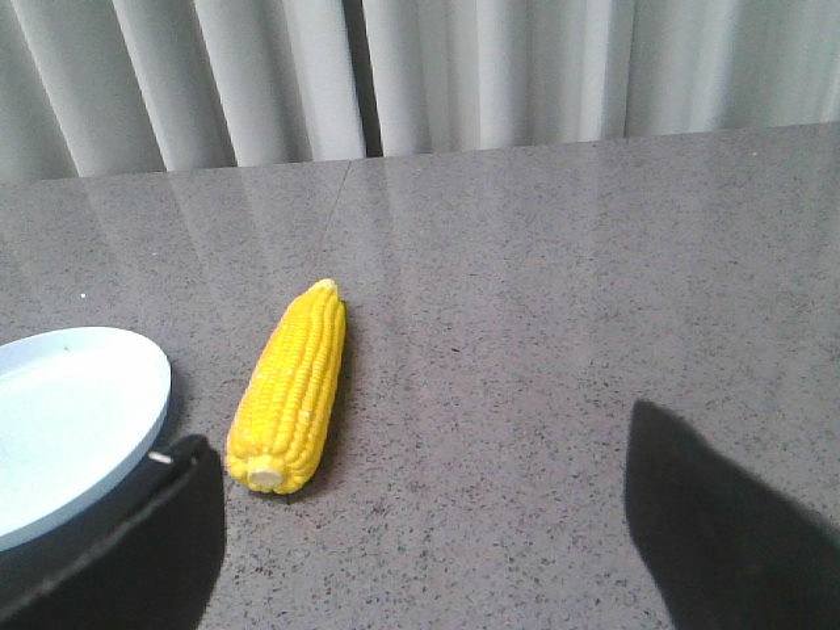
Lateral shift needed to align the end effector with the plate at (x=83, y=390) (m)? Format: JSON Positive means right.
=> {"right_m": -0.228}
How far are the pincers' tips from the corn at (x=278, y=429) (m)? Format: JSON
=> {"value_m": 0.229}
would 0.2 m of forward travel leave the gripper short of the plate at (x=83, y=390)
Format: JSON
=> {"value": true}
